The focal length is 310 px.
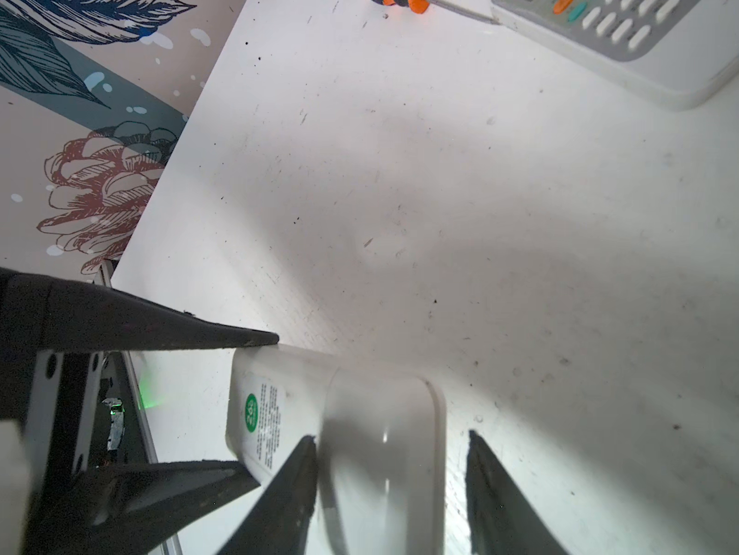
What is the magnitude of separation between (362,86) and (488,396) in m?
0.244

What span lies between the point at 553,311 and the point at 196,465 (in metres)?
0.181

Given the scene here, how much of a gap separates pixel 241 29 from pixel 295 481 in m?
0.550

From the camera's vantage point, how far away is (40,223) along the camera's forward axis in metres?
0.506

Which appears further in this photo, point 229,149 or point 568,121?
point 229,149

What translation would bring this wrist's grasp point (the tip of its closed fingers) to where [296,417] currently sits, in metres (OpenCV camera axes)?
(-0.033, -0.002, 0.021)

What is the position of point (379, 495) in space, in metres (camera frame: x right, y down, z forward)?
(0.003, 0.052, 0.080)

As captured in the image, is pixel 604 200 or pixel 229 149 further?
pixel 229 149

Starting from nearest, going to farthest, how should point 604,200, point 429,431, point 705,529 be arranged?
point 429,431 → point 705,529 → point 604,200

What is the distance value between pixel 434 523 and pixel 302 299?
191mm

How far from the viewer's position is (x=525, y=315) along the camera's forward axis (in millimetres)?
149

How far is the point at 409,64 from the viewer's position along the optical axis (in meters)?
0.234

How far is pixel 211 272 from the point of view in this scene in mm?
345

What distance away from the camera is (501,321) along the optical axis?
155mm

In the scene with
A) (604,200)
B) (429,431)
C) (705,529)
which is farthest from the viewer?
(604,200)

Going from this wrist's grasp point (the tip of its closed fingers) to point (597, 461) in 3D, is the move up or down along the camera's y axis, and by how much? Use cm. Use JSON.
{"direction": "down", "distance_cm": 2.1}

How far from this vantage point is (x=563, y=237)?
146mm

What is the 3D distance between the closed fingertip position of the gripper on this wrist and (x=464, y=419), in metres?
0.077

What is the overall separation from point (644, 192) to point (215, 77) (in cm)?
53.3

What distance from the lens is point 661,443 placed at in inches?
4.35

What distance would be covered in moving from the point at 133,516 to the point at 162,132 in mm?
573

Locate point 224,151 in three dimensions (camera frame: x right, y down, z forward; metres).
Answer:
(-0.174, -0.144, 0.391)

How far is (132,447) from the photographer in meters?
0.350

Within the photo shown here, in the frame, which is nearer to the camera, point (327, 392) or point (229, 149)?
point (327, 392)

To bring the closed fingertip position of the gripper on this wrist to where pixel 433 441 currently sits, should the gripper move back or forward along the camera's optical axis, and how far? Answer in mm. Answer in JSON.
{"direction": "back", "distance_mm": 18}

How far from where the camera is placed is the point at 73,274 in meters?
0.561

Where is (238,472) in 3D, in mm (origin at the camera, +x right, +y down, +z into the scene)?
(-58, 82, 146)
